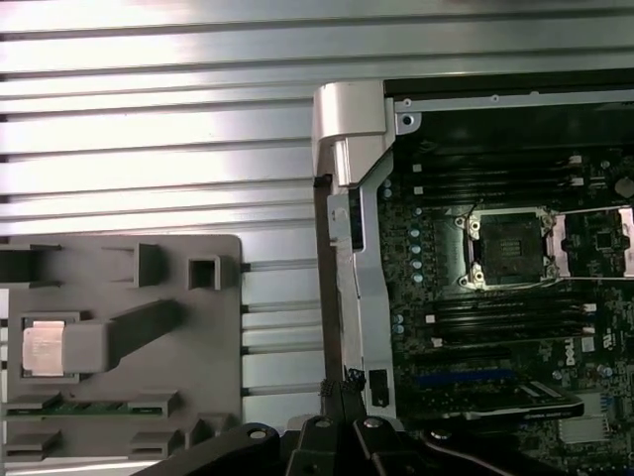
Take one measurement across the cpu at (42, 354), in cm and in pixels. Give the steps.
Physical size ≈ 5.1 cm
Endpoints: (42, 376), (43, 320)
Size in the image = √((43 - 42)² + (376 - 320)²) = 56 px
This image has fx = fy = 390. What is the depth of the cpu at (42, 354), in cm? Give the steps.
Depth = focal length · physical size / size in the image = 390 · 5.1 / 56 = 35.5 cm
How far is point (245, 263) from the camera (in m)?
0.381
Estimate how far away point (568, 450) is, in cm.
36.2
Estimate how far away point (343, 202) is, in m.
0.229
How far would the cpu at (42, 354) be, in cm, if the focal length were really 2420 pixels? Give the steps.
Depth = focal length · physical size / size in the image = 2420 · 5.1 / 56 = 220.4 cm
